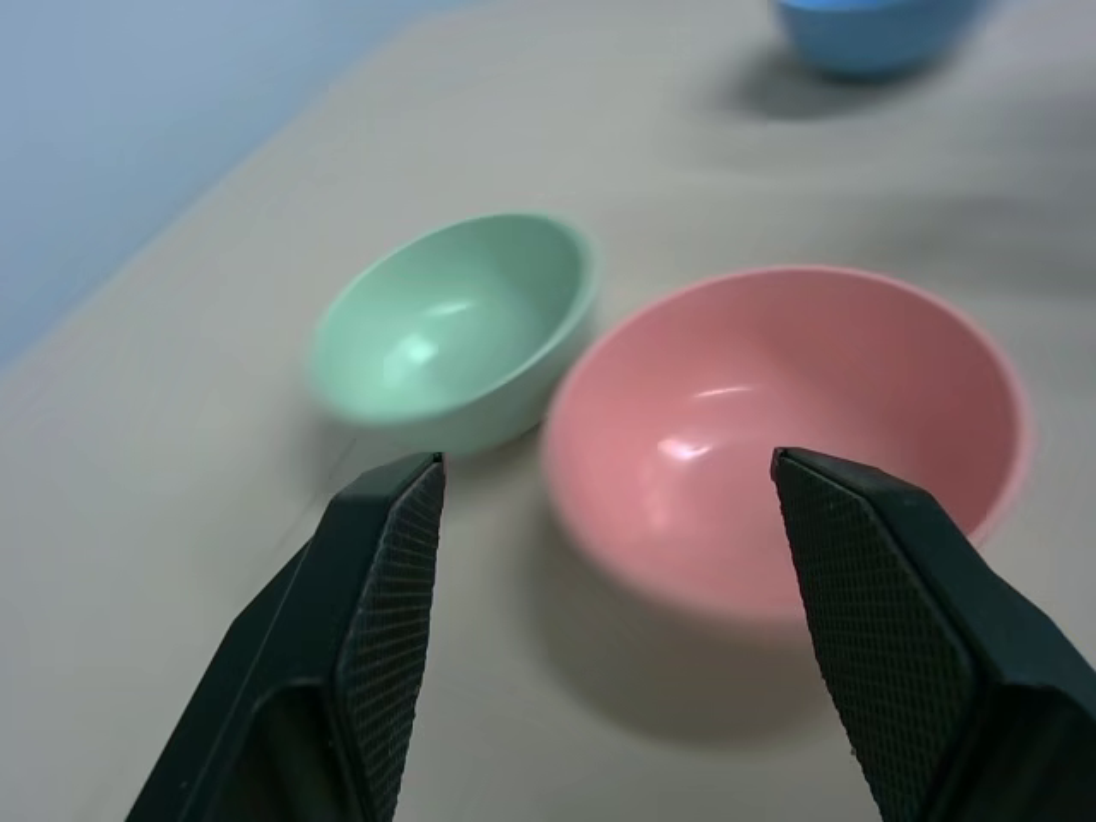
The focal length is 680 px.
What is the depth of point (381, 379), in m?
0.327
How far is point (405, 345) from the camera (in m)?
0.350
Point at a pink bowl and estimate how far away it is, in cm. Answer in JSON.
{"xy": [687, 463], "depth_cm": 26.1}
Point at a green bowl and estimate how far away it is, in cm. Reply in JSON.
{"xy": [447, 346], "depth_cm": 34.6}
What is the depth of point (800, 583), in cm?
9.5
